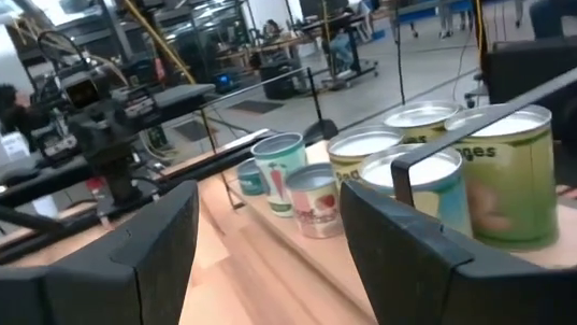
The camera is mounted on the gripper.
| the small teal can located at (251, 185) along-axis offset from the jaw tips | 35.0 cm. |
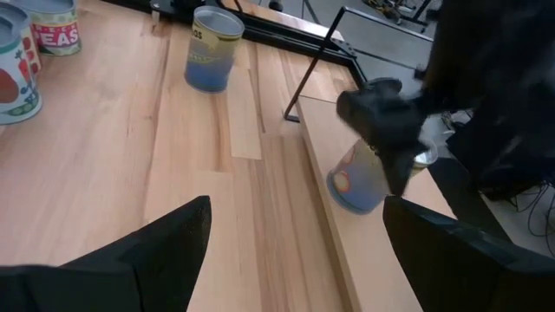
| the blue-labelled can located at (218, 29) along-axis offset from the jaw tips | 30.7 cm. |
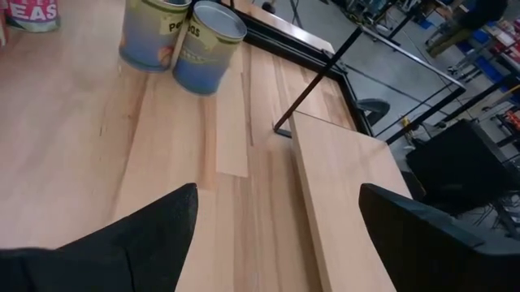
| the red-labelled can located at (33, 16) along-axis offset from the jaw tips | 22.2 cm. |
